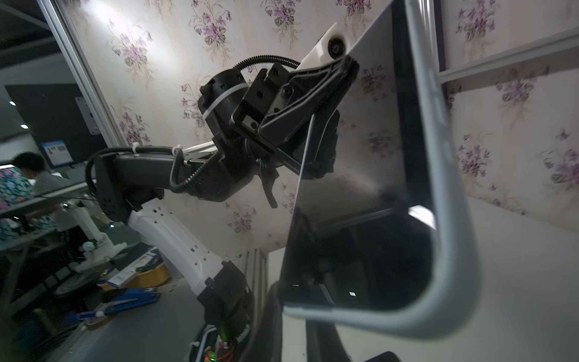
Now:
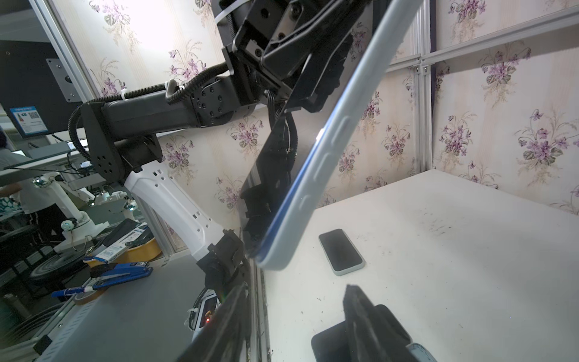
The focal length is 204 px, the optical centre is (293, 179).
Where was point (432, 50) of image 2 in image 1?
[442, 69]
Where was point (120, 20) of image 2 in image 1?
[138, 60]
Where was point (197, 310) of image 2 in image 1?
[198, 344]
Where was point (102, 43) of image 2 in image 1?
[121, 82]
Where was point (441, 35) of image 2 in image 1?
[450, 54]
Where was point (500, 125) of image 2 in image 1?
[521, 145]
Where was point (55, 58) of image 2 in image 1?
[82, 97]
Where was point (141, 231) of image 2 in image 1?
[152, 255]
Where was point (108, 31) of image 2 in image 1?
[127, 71]
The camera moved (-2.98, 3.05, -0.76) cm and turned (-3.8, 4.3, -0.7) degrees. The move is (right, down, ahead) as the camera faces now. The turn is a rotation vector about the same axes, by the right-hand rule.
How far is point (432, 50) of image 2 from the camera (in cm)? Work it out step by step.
Match in image 1: (442, 69)
Lens distortion: small, but non-square pixels can throw off triangulation
Depth ≈ 70.9 cm
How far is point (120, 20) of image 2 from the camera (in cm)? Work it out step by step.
Match in image 1: (138, 60)
Lens distortion: small, but non-square pixels can throw off triangulation
Depth ≈ 53.8 cm
